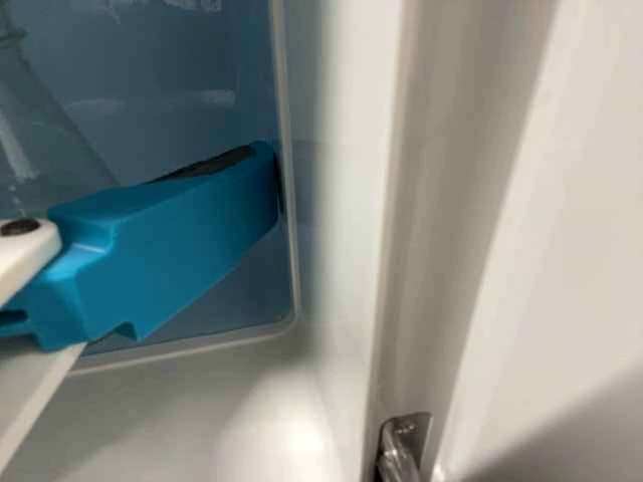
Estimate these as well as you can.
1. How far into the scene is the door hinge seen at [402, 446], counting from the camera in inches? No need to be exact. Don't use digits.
Four inches
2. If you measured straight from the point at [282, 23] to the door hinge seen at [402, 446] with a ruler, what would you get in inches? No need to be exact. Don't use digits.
Four inches
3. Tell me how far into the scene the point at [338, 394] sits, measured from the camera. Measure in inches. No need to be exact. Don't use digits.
Five inches
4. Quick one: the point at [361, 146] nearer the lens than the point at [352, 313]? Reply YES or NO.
YES
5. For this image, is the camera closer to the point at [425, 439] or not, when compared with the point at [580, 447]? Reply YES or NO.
NO
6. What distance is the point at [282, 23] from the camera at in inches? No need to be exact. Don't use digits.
Four inches
